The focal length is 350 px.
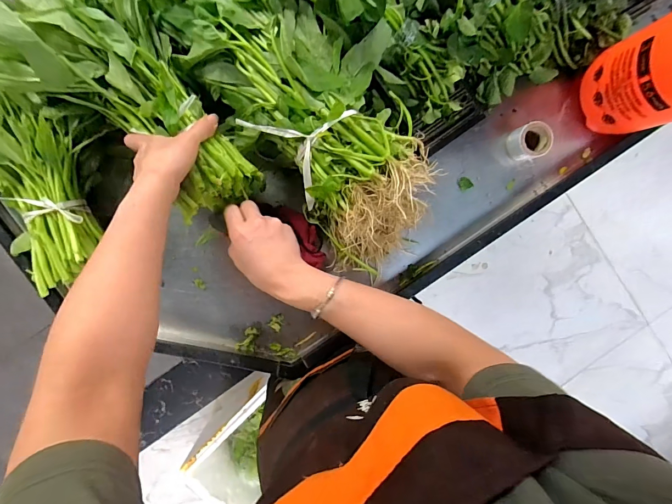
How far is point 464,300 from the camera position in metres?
1.383

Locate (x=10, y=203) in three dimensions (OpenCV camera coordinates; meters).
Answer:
(-0.459, -0.068, 0.493)

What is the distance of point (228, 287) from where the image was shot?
1.951 ft

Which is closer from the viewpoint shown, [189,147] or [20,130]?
[189,147]

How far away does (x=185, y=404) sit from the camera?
1.389 m

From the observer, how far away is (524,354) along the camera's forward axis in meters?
1.411

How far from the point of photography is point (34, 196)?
0.490 m

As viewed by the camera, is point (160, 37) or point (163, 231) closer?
point (163, 231)

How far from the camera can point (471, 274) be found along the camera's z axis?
1.376 meters

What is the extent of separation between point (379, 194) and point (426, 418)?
0.266 metres

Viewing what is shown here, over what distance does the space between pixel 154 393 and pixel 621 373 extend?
1859 mm

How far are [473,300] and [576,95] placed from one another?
37.48 inches

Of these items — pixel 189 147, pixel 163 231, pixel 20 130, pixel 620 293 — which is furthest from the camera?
pixel 620 293

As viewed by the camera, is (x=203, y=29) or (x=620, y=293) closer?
(x=203, y=29)

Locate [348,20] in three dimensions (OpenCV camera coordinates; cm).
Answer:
(1.5, -27.5, 41.6)

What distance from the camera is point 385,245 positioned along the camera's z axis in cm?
58.0

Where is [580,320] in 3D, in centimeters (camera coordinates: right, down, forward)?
(95.0, 26.6, 136.1)

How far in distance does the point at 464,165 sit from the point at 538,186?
135mm

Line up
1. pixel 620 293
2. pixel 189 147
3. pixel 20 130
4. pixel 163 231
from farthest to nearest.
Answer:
pixel 620 293, pixel 20 130, pixel 189 147, pixel 163 231

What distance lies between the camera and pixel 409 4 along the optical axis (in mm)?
491

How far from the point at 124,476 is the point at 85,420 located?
5.4 centimetres

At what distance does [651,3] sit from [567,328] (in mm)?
1145

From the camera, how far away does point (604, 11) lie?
0.515 metres
